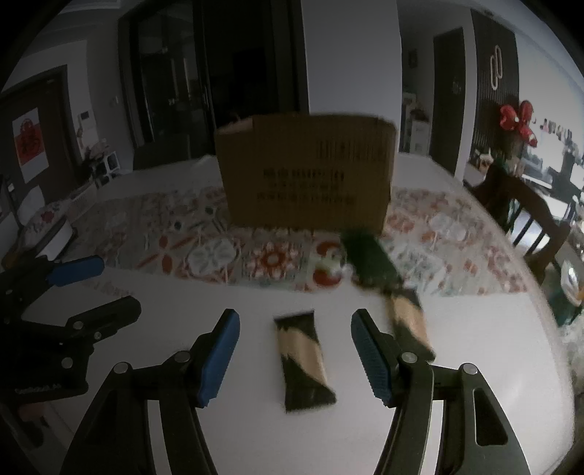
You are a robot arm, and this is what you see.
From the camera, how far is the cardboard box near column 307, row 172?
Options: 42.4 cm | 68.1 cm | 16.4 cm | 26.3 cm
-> 26.3 cm
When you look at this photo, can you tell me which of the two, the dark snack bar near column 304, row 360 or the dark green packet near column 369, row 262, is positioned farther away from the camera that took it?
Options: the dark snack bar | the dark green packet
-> the dark green packet
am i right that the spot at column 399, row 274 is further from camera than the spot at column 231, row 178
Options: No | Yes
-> No
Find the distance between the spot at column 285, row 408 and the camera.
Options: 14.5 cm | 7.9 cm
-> 14.5 cm
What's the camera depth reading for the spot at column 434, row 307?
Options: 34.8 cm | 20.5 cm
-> 20.5 cm
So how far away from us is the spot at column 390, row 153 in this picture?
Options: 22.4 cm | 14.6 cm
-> 22.4 cm
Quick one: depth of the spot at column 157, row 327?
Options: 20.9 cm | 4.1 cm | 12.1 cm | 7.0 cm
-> 20.9 cm
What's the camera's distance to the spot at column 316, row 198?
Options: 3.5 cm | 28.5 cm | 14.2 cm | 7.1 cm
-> 28.5 cm
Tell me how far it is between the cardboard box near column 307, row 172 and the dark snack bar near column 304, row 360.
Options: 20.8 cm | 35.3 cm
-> 20.8 cm
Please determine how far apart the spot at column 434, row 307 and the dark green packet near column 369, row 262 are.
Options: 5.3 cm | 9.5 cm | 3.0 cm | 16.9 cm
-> 9.5 cm
